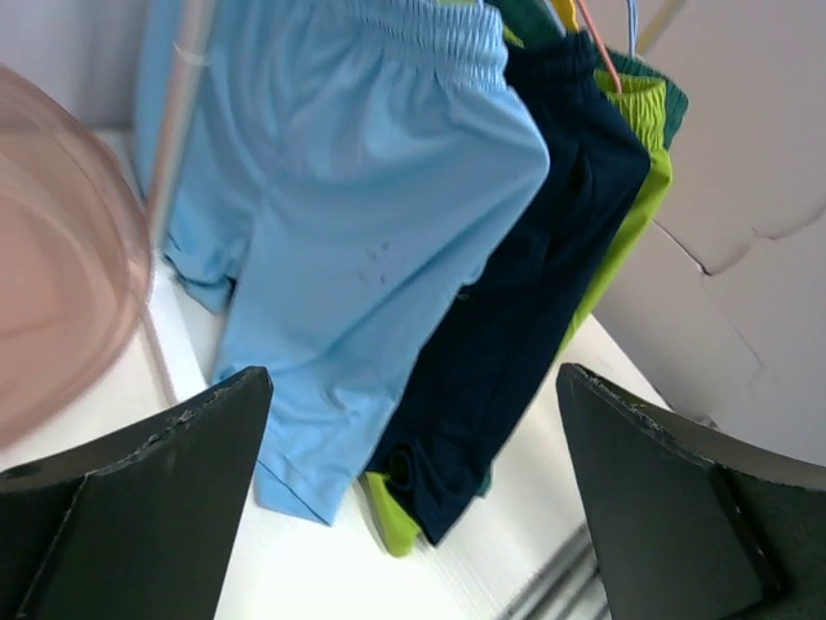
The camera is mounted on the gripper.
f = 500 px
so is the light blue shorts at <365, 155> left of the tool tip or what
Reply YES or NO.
YES
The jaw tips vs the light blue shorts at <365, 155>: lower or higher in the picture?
lower
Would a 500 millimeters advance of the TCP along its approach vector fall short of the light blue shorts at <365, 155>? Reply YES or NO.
NO
